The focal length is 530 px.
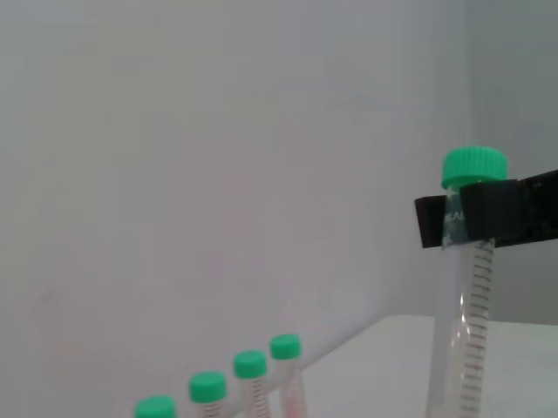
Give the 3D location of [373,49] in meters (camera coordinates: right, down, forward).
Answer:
(0.140, -0.227, 0.747)

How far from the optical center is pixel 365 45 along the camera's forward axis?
73.1 cm

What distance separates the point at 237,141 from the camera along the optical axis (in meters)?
0.534

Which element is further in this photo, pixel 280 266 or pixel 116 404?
pixel 280 266

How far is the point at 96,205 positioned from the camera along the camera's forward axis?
412 millimetres

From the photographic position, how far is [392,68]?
2.581ft

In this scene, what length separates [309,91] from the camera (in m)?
0.629

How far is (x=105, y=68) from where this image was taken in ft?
1.394

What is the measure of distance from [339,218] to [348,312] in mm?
120

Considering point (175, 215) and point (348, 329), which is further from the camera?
point (348, 329)

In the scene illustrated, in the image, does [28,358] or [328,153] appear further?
[328,153]

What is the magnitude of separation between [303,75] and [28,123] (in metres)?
0.337

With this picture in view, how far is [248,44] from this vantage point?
55.3 cm

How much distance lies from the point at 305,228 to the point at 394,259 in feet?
0.708

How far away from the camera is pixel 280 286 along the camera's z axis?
575 mm

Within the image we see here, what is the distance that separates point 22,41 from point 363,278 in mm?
488

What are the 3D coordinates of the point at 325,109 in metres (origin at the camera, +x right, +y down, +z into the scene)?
(0.064, -0.126, 0.654)

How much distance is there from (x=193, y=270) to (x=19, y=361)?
6.35 inches

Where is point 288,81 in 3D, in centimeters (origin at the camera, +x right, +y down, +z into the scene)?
(1.7, -14.7, 59.9)

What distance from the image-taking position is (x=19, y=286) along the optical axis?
367 mm

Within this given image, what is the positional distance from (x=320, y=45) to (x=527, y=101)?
1.447 feet
